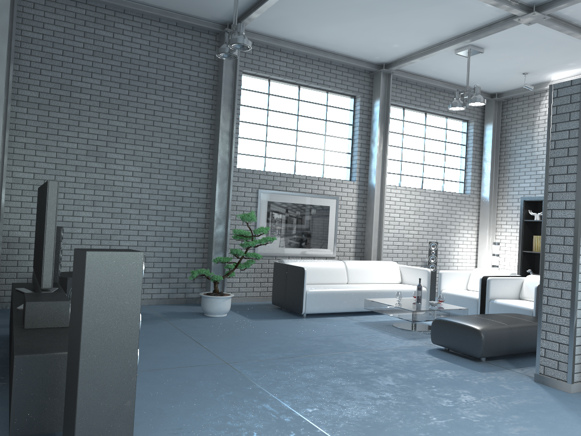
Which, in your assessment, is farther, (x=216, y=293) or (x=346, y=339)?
(x=216, y=293)

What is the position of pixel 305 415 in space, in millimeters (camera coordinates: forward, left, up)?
(3181, -95, -1247)

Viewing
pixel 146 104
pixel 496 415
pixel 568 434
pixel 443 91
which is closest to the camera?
pixel 568 434

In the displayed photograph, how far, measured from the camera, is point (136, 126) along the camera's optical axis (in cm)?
679

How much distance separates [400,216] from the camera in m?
9.08

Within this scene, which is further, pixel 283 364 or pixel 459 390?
pixel 283 364

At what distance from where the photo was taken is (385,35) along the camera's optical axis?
23.8 feet

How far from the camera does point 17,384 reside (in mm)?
2412

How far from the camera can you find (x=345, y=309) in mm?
6815

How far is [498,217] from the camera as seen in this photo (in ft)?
32.6

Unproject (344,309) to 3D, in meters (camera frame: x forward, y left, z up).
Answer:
(6.81, -0.73, -1.23)

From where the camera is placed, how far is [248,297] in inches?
300

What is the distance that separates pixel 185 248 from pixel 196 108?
2.00 metres

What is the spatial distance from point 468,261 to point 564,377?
6.12 meters

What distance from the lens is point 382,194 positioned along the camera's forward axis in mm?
8551

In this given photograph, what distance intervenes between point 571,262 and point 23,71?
6263mm

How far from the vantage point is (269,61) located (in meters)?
7.76

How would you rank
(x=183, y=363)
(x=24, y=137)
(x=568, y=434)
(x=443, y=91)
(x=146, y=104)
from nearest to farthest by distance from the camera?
(x=568, y=434)
(x=183, y=363)
(x=24, y=137)
(x=146, y=104)
(x=443, y=91)

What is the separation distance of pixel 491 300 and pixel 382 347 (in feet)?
7.28

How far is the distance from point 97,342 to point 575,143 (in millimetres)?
3819

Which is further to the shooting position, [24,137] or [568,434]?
[24,137]

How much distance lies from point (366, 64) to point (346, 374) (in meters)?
5.80

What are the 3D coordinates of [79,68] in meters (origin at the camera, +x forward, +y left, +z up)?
(6.44, 2.70, 1.91)
